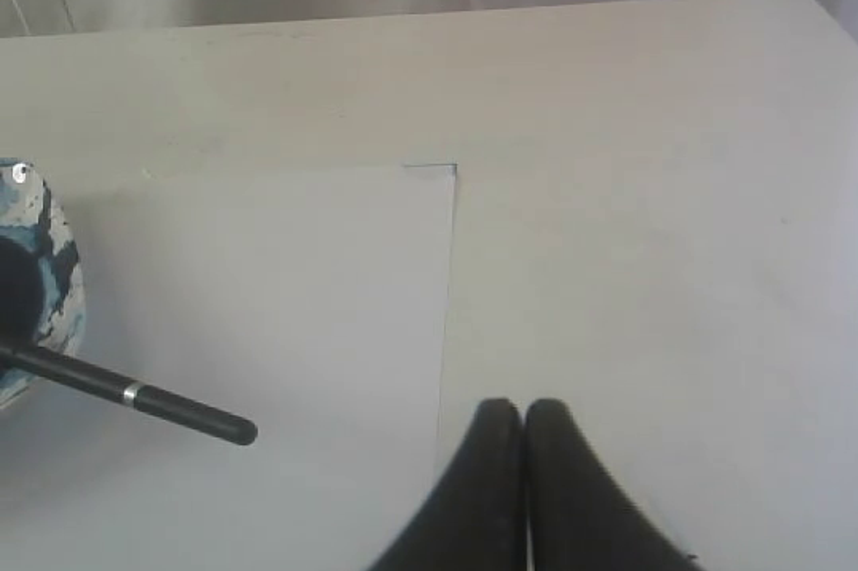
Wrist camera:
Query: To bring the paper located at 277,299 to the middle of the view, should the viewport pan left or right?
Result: Left
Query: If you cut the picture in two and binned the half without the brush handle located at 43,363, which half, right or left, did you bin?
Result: Right
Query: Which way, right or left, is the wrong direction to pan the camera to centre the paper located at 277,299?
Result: Right
